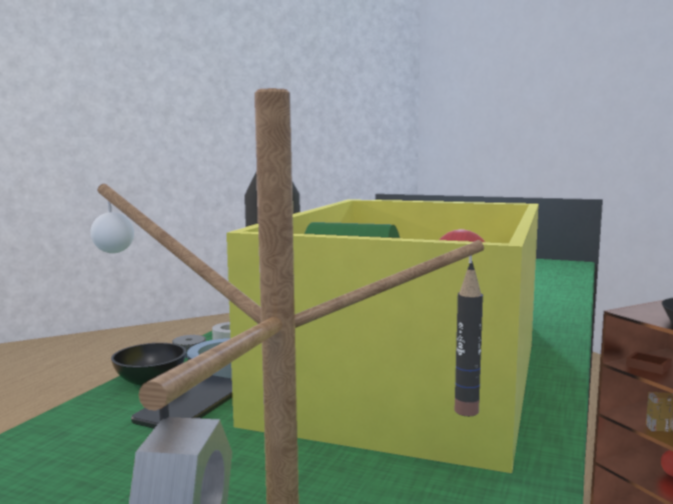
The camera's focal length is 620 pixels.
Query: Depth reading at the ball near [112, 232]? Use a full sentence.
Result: From the lens, the ball near [112, 232] is about 47 centimetres away.
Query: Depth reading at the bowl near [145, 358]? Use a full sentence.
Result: From the lens, the bowl near [145, 358] is about 86 centimetres away.
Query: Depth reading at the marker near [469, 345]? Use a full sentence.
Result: From the lens, the marker near [469, 345] is about 43 centimetres away.
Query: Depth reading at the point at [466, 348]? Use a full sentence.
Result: From the lens, the point at [466, 348] is about 44 centimetres away.
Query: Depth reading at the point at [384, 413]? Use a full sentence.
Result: From the lens, the point at [384, 413] is about 62 centimetres away.
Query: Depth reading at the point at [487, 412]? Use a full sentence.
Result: From the lens, the point at [487, 412] is about 59 centimetres away.
